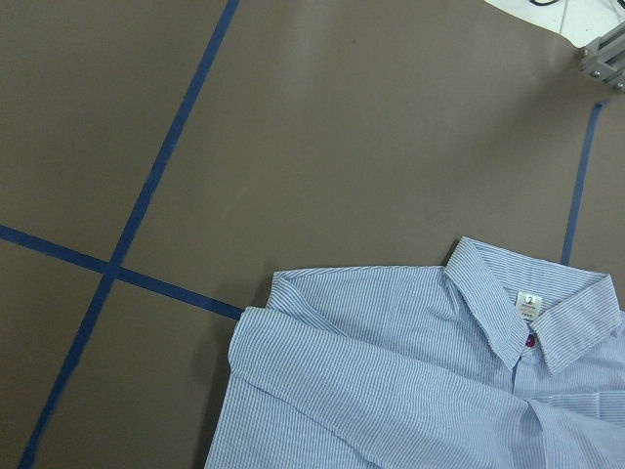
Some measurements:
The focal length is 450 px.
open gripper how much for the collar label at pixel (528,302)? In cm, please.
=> about 2.6 centimetres
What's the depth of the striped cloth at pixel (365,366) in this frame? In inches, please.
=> about 15.0 inches
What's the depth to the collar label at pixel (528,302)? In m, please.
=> about 0.437 metres
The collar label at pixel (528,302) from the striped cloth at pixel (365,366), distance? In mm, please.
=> about 179 millimetres
